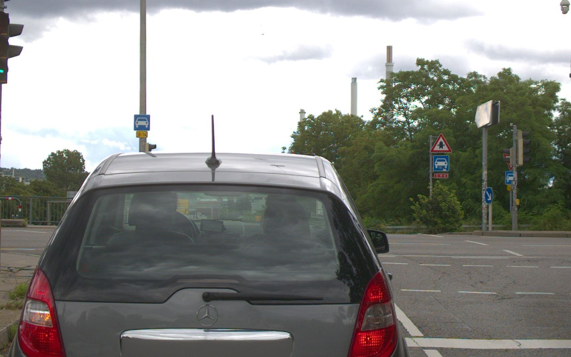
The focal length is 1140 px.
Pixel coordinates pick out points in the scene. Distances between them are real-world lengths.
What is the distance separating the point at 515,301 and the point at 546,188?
4008 cm

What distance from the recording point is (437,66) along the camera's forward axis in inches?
2904

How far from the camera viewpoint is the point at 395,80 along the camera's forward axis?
75.0 meters

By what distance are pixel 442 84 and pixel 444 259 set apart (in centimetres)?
5357

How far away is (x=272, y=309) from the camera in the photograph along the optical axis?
4.41 meters

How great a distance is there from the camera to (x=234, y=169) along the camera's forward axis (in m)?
4.91

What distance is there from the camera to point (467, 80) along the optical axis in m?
72.2

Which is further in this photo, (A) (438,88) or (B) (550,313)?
(A) (438,88)

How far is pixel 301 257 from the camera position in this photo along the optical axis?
178 inches

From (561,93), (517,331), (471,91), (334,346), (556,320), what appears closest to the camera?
(334,346)

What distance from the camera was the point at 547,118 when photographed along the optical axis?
169ft

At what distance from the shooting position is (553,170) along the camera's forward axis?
169 feet

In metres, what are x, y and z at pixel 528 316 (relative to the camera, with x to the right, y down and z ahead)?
(2.54, 1.43, 11.88)

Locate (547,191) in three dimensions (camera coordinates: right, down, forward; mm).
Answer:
(12075, 608, 52412)

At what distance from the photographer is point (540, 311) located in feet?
40.8

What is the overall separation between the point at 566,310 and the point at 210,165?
27.7 feet

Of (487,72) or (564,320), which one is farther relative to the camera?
(487,72)

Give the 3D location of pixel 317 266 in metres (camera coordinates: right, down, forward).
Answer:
(0.12, 0.35, 4.50)

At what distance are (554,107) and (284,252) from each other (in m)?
53.7

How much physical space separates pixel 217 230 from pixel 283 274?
2208 millimetres

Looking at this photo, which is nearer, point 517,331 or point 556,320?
point 517,331

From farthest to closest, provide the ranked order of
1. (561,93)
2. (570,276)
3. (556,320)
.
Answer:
(561,93) → (570,276) → (556,320)

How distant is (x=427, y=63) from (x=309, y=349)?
7065cm
